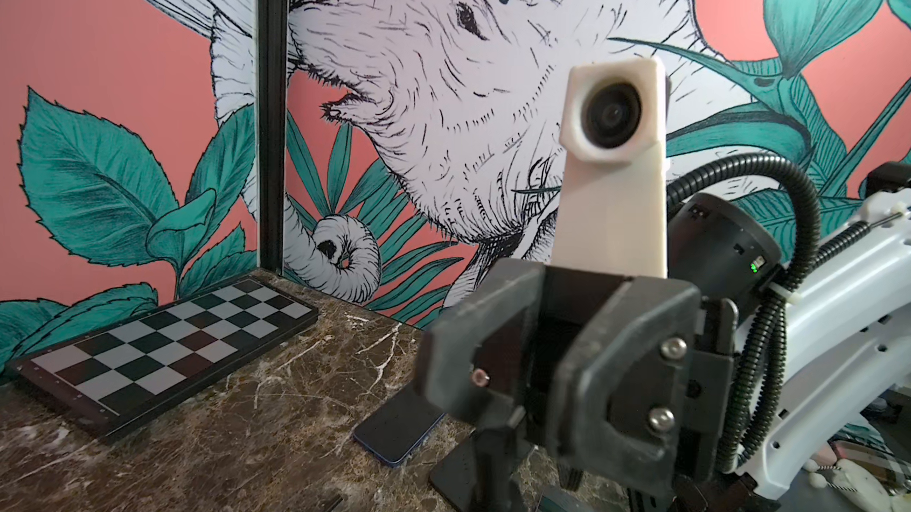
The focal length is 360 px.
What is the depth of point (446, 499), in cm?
40.8
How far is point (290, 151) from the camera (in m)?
0.69
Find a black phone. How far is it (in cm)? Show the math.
Location: (393, 432)
Edges: (380, 407), (418, 445)
Size in pixels = √((418 - 380)² + (445 - 407)²) = 54 px
Real size ≈ 7.2 cm
Depth = focal length · real size / size in pixels = 360 · 7.2 / 54 = 48.0 cm
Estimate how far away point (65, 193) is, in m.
0.42
